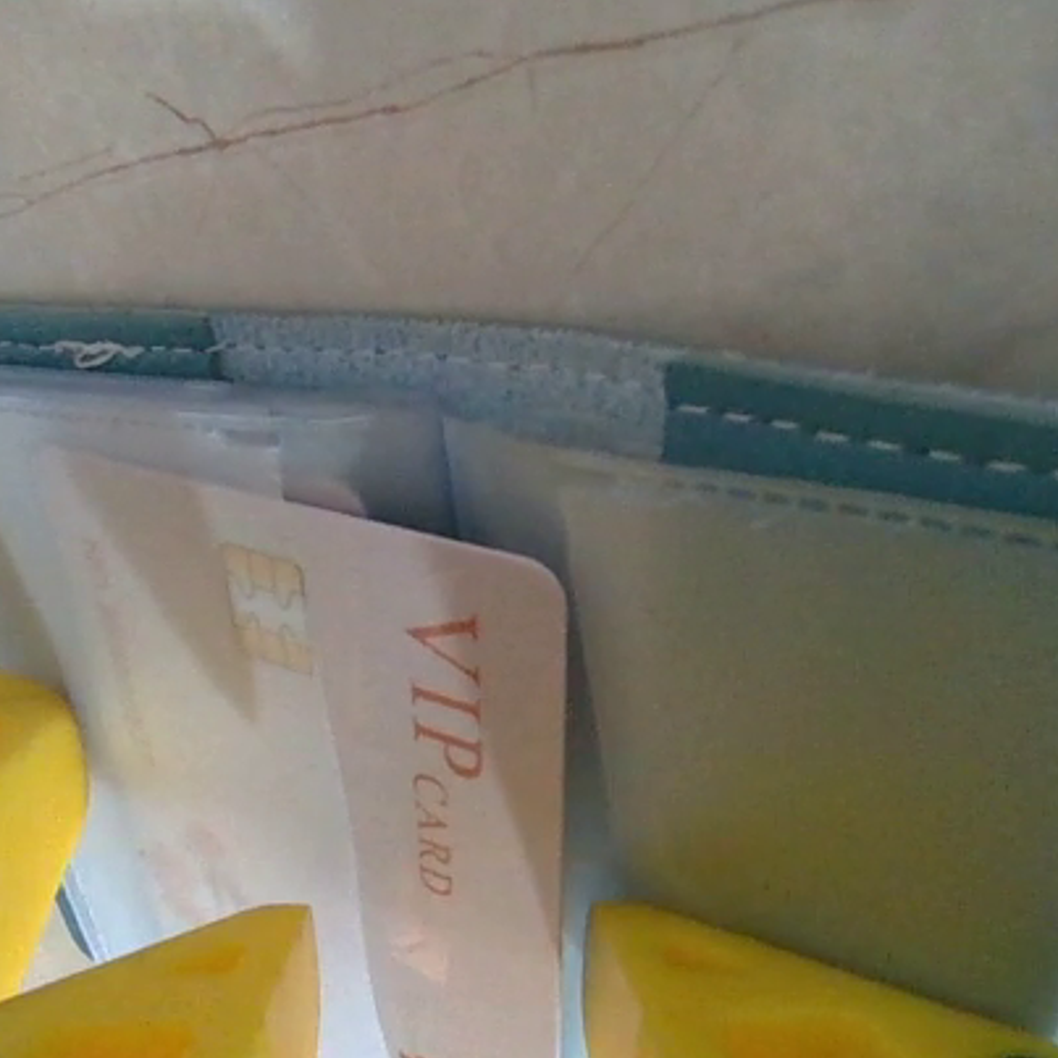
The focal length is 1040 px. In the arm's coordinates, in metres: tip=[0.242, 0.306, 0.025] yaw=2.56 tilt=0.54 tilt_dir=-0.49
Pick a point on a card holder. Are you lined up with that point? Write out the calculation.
Card holder: pixel (917, 434)
Spot straight below the gripper: (458, 941)
Offset right in the image ~ 0.028 m
Offset up in the image ~ 0.052 m
Image right, in the arm's axes = (cos(yaw), sin(yaw)) = (cos(2.56), sin(2.56)) = (-0.836, 0.549)
Image up, in the arm's axes = (-sin(yaw), cos(yaw)) = (-0.549, -0.836)
Move = offset right * image right + offset up * image up = 0.028 * (-0.836, 0.549) + 0.052 * (-0.549, -0.836) = (-0.052, -0.028) m
Goal = tip + move = (0.242, 0.306) + (-0.052, -0.028) = (0.190, 0.278) m
Length of the move = sqrt((-0.052)**2 + (-0.028)**2) = 0.059 m
Lined up (within 0.02 m)? 0.059 >= 0.02, so no
